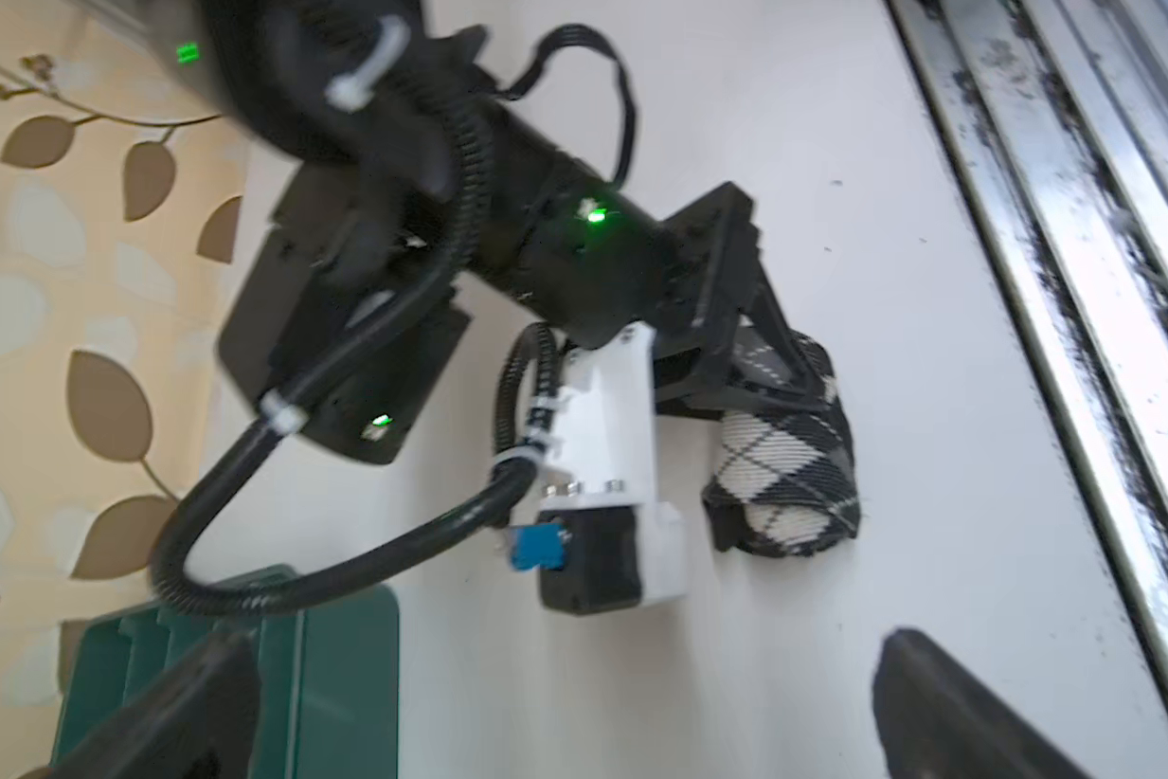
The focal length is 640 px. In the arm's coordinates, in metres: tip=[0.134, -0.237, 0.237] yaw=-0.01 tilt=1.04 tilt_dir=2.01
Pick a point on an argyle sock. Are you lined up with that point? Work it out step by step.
Argyle sock: at (781, 455)
Going straight down, the gripper lands at: (900, 629)
Gap right in the picture: about -0.021 m
Gap up in the picture: about 0.062 m
Picture right, in the arm's axes = (cos(yaw), sin(yaw)) = (cos(-0.01), sin(-0.01)) = (1.000, -0.010)
Picture up, in the arm's axes = (-sin(yaw), cos(yaw)) = (0.010, 1.000)
Move = gap right * picture right + gap up * picture up = -0.021 * (1.000, -0.010) + 0.062 * (0.010, 1.000) = (-0.020, 0.062) m
Goal = tip + move = (0.134, -0.237) + (-0.020, 0.062) = (0.114, -0.175) m
Length of the move = sqrt((-0.020)^2 + 0.062^2) = 0.065 m
Lined up (within 0.02 m)? 0.065 >= 0.02, so no
